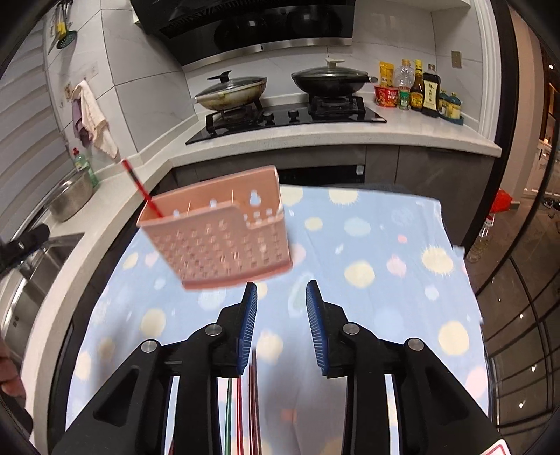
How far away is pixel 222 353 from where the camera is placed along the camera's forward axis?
69mm

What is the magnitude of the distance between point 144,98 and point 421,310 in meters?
1.096

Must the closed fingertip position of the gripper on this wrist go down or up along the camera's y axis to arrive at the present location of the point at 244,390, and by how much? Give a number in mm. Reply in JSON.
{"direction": "down", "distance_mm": 147}

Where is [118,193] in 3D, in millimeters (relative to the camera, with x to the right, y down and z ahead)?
(-529, -137, 548)

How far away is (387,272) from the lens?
29.9 centimetres

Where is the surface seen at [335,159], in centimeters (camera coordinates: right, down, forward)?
(17.4, -24.8, 65.9)

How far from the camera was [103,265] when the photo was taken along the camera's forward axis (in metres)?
0.394

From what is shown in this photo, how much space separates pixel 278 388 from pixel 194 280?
200mm

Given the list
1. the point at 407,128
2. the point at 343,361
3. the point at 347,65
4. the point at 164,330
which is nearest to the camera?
the point at 343,361

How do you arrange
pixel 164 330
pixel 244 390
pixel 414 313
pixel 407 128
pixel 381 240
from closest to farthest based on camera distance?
pixel 244 390 → pixel 414 313 → pixel 164 330 → pixel 381 240 → pixel 407 128

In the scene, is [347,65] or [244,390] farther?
[347,65]

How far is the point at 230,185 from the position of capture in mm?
280

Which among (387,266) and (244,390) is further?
(387,266)

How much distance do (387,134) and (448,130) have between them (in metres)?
0.351

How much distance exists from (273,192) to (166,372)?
0.832 feet

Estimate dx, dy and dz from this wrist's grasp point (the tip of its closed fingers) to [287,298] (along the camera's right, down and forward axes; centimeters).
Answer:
(0.7, 5.1, 16.6)

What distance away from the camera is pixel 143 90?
618mm

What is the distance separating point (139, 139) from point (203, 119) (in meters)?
0.545

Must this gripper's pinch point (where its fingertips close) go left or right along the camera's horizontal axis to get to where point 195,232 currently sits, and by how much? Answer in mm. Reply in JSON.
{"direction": "left", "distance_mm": 104}

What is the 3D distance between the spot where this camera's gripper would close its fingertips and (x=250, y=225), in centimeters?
14.4

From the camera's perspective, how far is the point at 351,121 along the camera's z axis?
652 mm

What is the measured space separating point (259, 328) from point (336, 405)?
0.465 ft

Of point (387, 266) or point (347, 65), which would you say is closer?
point (387, 266)

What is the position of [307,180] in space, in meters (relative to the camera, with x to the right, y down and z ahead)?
(0.091, -0.189, 0.728)

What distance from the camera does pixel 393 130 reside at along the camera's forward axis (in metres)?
0.574

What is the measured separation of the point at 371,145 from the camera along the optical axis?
61.0 cm

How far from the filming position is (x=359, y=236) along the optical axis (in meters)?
0.360
